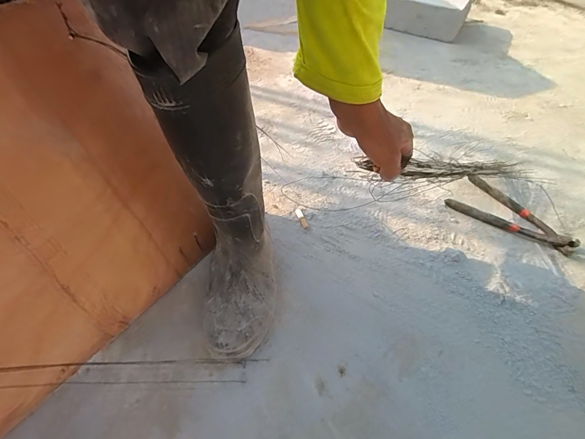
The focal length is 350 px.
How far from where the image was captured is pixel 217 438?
1.365 feet

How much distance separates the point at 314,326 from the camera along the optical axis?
505 mm

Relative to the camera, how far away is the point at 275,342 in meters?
0.491

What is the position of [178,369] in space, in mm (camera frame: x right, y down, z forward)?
(-150, 198, 464)

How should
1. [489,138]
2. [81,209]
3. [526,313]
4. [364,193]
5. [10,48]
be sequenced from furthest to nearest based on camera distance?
[489,138] → [364,193] → [526,313] → [81,209] → [10,48]

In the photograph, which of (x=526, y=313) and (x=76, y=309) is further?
(x=526, y=313)

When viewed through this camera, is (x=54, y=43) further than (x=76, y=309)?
No

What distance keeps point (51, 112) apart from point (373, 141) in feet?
1.163

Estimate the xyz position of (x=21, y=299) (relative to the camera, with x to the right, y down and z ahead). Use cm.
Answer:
(-30.3, 8.9, 39.9)

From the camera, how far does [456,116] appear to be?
863mm

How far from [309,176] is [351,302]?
29.0 centimetres

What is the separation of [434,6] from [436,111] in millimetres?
516

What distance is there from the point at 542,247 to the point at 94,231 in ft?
2.296

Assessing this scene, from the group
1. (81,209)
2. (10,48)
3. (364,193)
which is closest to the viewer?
(10,48)

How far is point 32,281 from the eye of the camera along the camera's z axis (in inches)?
15.92

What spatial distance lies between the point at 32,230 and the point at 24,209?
0.080 feet

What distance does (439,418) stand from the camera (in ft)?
1.408

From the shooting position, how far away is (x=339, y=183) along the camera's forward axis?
2.281 ft

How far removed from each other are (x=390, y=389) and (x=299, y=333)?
0.140 metres

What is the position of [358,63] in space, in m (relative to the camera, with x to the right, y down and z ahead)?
(0.062, -0.146, 0.325)

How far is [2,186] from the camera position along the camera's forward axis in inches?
14.60

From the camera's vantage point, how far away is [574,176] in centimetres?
71.4
